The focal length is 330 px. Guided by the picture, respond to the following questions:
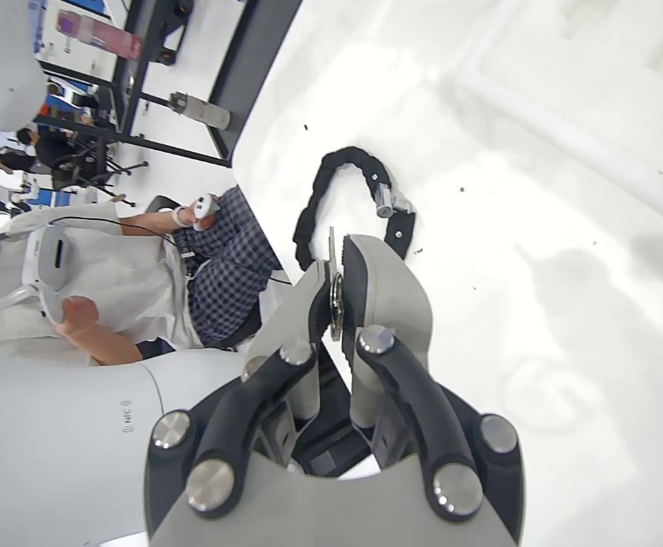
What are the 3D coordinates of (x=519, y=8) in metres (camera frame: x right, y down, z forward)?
(0.172, -0.245, 0.273)

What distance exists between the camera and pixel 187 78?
2.52 m

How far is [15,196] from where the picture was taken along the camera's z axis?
3748 mm

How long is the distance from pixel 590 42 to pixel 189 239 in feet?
3.07

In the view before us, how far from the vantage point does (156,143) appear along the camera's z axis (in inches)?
39.32

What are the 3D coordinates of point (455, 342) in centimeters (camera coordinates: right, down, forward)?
(13.4, 7.6, 35.6)

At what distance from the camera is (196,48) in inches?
95.84

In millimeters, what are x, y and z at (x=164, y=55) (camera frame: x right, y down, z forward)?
(-1449, -1875, 2746)

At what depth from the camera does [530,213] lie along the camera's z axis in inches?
11.78

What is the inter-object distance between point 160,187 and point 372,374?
10.408 ft

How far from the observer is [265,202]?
61.8 cm

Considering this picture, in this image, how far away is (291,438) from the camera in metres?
0.09

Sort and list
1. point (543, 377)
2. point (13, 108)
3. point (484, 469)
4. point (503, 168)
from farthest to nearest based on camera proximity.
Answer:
point (13, 108) → point (503, 168) → point (543, 377) → point (484, 469)

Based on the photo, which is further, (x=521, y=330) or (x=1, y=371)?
(x=1, y=371)

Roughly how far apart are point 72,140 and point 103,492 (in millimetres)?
3566

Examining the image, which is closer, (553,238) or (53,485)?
(553,238)

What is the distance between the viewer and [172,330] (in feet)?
2.92

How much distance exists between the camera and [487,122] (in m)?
0.33

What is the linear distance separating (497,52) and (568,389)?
12.46 inches

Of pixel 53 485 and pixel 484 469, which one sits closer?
pixel 484 469

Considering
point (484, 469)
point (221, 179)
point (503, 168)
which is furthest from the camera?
point (221, 179)

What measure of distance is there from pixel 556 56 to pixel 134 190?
3853 mm

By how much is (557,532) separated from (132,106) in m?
1.23
